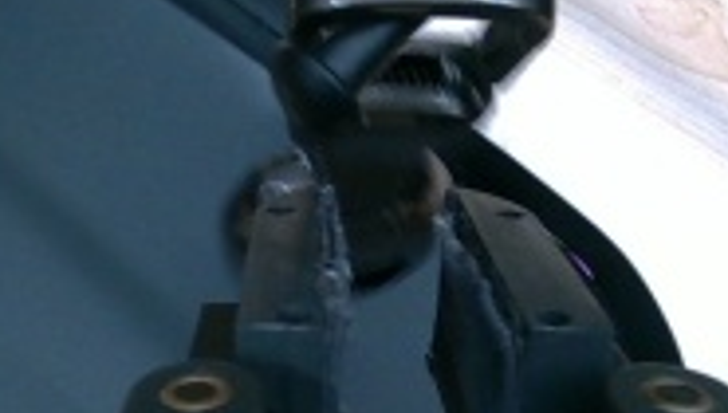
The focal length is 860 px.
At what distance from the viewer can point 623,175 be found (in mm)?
264

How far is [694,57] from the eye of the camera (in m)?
0.27

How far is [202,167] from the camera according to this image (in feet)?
0.82

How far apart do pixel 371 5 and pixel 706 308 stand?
233 mm

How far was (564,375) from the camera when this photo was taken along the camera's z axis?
0.07 meters

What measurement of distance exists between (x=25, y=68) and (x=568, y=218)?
16.1cm

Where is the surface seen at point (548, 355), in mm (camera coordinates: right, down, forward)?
(16, 13, 74)

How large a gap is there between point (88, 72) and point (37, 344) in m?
0.08

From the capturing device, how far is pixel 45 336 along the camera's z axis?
238 mm

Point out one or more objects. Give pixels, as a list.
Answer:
- watch strap (379, 163)

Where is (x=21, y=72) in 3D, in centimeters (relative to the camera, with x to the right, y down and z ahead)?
(-10.1, -3.9, 24.8)

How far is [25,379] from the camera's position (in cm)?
23.5

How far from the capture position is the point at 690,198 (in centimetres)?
26.4

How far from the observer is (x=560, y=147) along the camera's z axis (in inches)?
10.36
